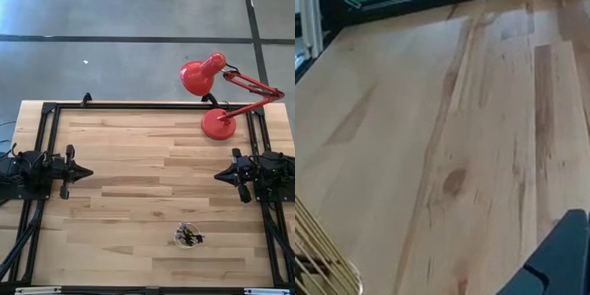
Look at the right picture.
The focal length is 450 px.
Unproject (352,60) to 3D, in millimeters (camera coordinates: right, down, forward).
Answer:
(-116, -117, 653)

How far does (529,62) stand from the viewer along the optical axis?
49.3 centimetres

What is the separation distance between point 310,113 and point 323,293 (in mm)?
309

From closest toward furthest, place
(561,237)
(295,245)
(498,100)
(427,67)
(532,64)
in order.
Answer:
(561,237) → (295,245) → (498,100) → (532,64) → (427,67)

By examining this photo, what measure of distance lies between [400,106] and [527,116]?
0.501 feet

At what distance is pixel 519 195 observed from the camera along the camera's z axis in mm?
328

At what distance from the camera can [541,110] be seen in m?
0.41

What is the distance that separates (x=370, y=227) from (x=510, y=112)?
0.533 ft

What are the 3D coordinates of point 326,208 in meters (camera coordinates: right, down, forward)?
(-0.091, 0.049, 0.396)

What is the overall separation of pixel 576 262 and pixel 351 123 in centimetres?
44.9

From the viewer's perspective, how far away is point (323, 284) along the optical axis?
283mm

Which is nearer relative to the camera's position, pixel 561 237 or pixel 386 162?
pixel 561 237

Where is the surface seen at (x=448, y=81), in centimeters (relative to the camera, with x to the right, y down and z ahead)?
(0.9, -7.4, 51.5)

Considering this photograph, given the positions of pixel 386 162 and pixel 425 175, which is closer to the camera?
pixel 425 175

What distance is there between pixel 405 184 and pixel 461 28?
31.9 centimetres

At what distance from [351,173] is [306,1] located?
1.310 feet

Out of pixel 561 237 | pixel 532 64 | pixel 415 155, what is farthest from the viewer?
pixel 532 64

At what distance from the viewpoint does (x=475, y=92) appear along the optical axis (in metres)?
0.47

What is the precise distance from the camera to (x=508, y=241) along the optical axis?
0.973ft

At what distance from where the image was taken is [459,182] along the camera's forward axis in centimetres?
36.3

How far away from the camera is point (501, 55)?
0.53 metres

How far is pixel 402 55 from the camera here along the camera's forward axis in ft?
2.02

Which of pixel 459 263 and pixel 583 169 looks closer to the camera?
pixel 459 263
